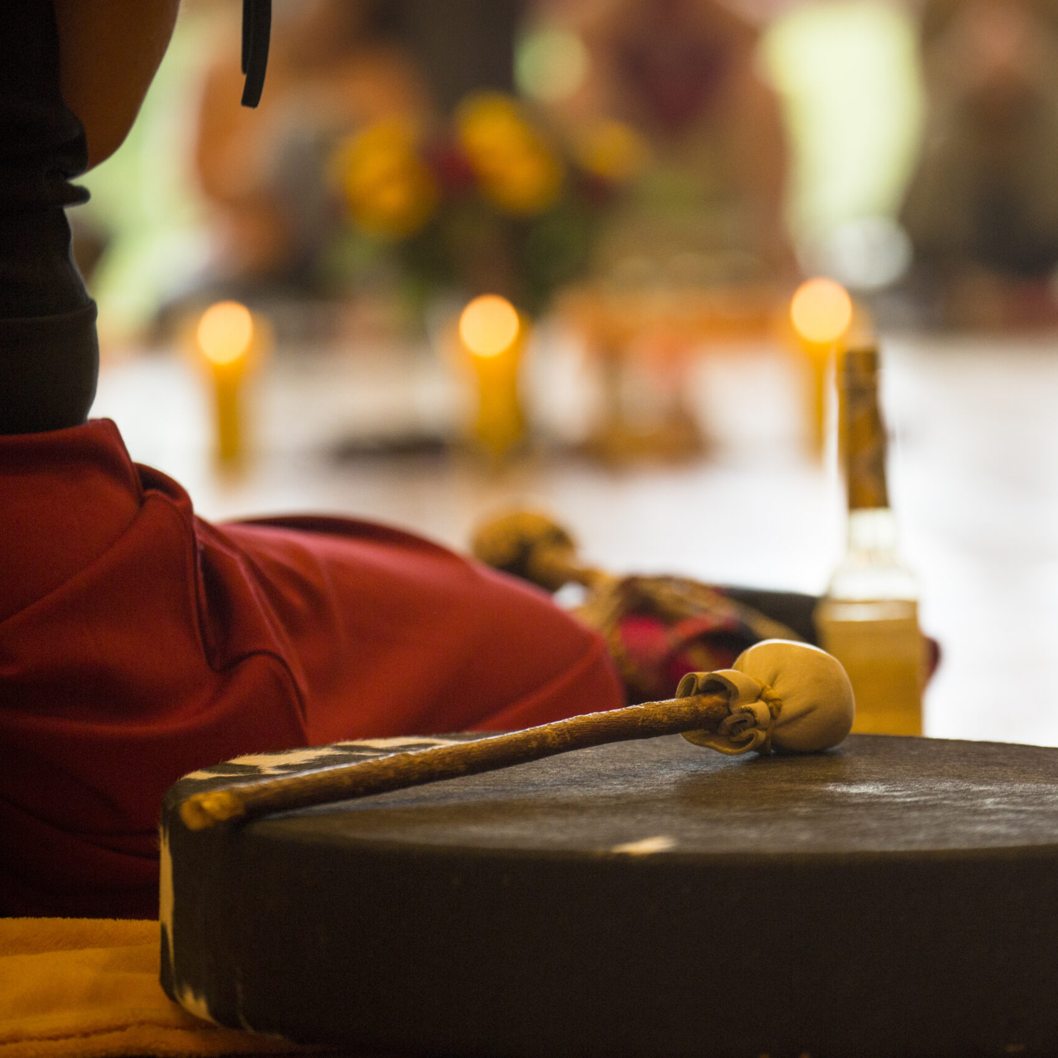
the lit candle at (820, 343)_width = 4 centimeters.
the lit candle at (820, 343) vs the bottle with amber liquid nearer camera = The bottle with amber liquid.
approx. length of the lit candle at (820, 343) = 17 centimeters.
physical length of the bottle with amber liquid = 20 centimeters.
